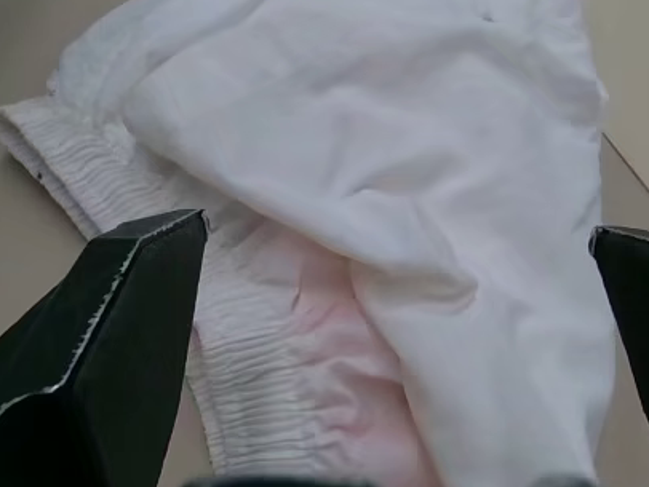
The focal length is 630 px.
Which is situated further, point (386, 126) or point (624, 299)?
point (386, 126)

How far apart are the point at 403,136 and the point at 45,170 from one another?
0.438 feet

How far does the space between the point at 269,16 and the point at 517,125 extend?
116mm

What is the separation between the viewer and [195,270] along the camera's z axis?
0.325 ft

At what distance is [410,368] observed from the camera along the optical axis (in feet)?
0.639

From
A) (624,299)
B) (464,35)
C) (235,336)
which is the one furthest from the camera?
(464,35)

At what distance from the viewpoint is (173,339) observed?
0.085 meters

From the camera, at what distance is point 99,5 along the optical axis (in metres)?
0.273

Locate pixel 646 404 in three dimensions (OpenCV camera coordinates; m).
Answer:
(0.044, 0.022, 0.085)

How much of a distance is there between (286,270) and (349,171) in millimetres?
57

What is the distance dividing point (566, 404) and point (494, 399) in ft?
0.089

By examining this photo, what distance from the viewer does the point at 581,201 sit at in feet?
0.877

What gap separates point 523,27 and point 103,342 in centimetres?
29.9

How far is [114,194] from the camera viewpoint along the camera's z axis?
0.699 ft

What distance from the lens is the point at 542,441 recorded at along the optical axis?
0.621 feet

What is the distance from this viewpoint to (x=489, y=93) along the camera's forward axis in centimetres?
27.4

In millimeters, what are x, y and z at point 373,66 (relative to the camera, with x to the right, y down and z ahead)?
(20, -72, 250)

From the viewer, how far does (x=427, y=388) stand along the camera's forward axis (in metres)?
0.193

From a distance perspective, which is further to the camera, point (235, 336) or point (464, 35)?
point (464, 35)

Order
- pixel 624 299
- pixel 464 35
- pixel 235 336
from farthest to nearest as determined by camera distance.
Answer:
pixel 464 35, pixel 235 336, pixel 624 299

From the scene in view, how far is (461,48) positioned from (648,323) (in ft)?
0.708

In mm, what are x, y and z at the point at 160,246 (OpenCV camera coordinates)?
(-21, 0, 81)

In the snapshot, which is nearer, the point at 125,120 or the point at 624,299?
the point at 624,299
